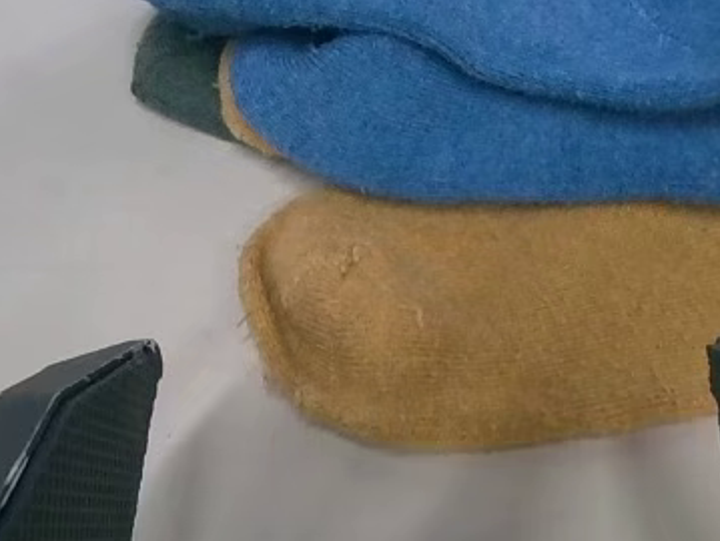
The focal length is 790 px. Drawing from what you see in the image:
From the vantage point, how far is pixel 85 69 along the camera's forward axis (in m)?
0.215

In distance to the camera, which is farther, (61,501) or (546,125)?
(546,125)

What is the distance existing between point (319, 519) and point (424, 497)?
0.054 ft

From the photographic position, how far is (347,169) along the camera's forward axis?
16.4 centimetres

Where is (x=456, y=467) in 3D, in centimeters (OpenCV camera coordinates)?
(1.5, 3.1, 12.5)

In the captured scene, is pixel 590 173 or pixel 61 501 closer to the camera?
pixel 61 501

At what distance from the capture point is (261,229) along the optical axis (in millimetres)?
156

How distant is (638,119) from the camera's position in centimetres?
15.7

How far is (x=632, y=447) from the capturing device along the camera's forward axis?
125 mm

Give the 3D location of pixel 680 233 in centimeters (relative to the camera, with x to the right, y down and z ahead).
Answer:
(6.2, -0.7, 15.2)

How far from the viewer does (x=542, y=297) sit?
5.52 inches

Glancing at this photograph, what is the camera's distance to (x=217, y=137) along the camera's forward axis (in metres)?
0.191

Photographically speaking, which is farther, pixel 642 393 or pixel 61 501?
pixel 642 393

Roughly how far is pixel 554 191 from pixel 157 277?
80mm

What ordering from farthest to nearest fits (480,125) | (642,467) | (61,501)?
(480,125) > (642,467) > (61,501)

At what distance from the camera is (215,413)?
13.5 cm

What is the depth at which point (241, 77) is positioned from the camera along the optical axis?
18.1 cm

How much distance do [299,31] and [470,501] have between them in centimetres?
11.7

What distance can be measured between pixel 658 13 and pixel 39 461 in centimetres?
15.3

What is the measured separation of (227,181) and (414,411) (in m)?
0.076

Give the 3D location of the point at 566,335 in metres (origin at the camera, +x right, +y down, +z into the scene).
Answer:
(0.035, 0.011, 0.136)

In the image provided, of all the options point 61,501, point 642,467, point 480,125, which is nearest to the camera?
point 61,501
